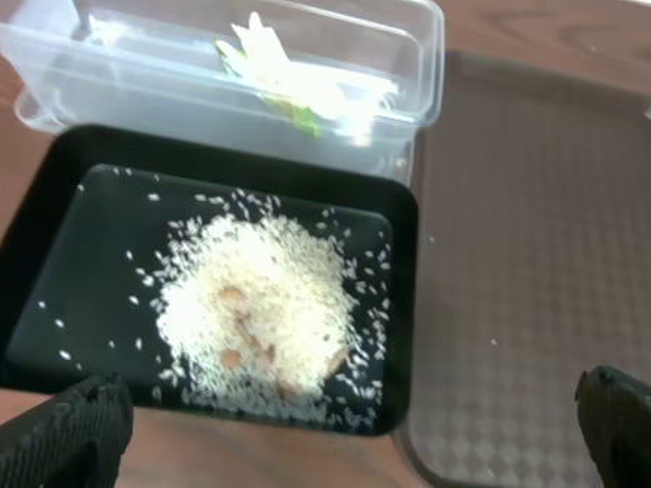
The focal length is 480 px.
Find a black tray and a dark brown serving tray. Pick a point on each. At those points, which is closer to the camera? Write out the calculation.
Black tray: at (61, 276), depth: about 32.9 cm
Dark brown serving tray: at (575, 277), depth: about 40.0 cm
Compare the depths: 32.9 < 40.0
Answer: black tray
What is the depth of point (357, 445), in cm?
31.3
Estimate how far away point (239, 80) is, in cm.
31.4
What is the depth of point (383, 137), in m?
0.346
